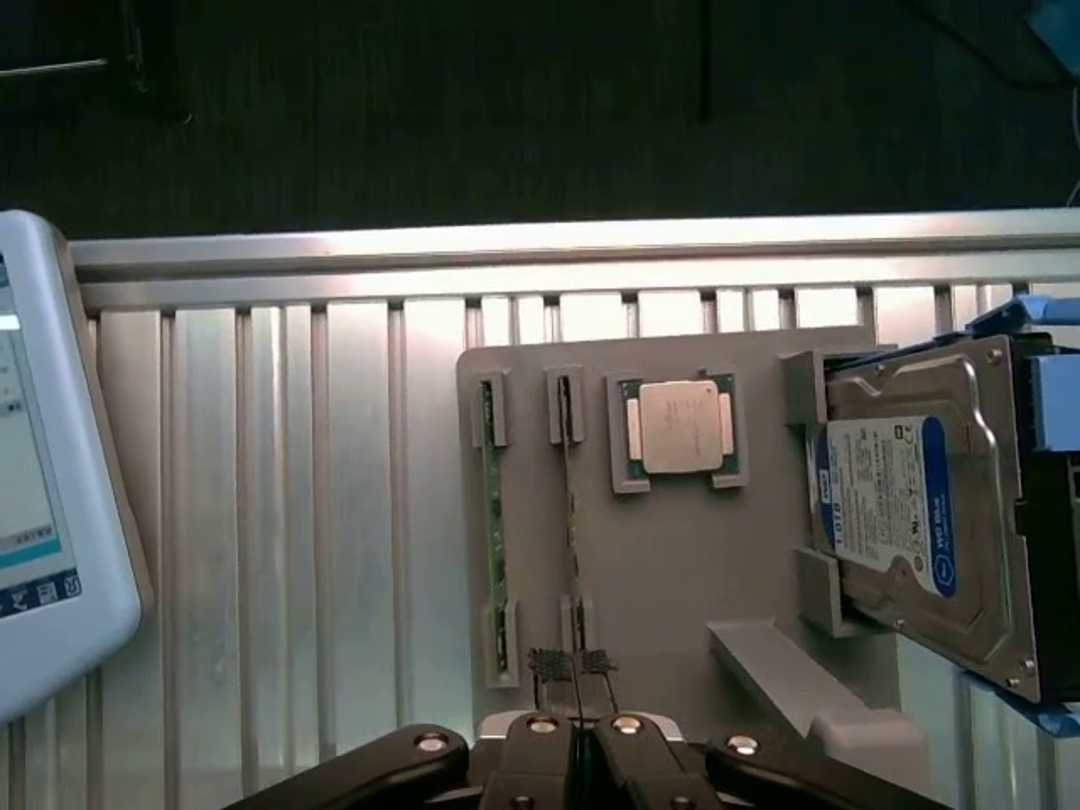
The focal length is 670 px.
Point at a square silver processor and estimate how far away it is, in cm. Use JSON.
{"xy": [680, 412], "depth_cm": 31.4}
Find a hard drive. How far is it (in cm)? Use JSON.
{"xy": [947, 518], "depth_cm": 20.9}
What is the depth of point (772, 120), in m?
1.209
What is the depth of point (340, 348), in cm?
34.0
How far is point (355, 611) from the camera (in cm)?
33.2
